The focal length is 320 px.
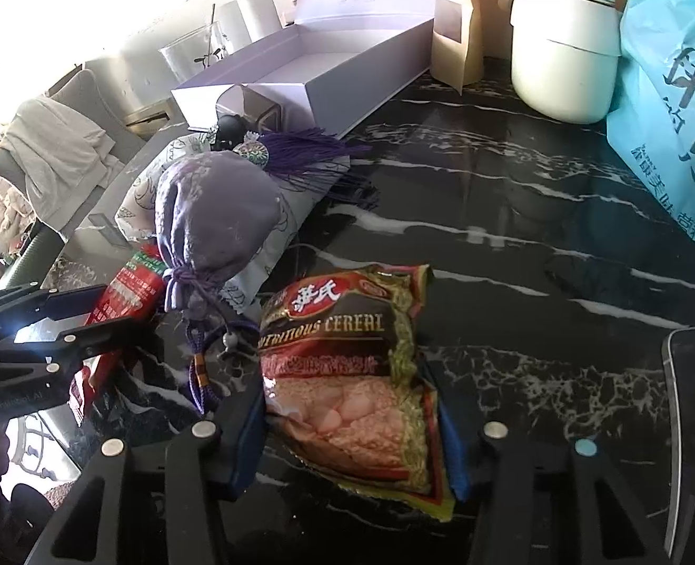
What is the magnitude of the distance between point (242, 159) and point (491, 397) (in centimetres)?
15.3

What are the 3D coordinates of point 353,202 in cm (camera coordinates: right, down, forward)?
(0.3, -4.9, 19.4)

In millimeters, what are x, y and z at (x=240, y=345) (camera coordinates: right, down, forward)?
(-54, 32, 155)

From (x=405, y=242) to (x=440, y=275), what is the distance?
2.8 cm

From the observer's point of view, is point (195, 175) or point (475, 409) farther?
point (195, 175)

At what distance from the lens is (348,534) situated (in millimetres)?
99

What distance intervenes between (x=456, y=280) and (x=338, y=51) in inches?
15.33

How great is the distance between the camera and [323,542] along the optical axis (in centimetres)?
9.8

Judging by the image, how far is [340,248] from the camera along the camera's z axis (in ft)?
0.579

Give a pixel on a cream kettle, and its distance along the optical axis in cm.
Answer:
(566,48), 14.7 cm

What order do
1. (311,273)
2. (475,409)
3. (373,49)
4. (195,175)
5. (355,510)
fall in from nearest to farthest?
(475,409), (355,510), (195,175), (311,273), (373,49)

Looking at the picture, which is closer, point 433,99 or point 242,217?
point 242,217

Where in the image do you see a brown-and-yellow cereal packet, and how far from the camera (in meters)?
(349, 369), 0.095 meters

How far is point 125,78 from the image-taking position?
719mm

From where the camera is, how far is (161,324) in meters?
0.174

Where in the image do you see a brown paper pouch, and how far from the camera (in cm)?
[455, 22], 20.7 cm

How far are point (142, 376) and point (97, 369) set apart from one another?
1.33 inches

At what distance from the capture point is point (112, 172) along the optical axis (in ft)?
2.435

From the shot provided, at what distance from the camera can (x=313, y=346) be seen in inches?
3.87

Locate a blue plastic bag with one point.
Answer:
[691,111]

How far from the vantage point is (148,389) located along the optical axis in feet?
0.494
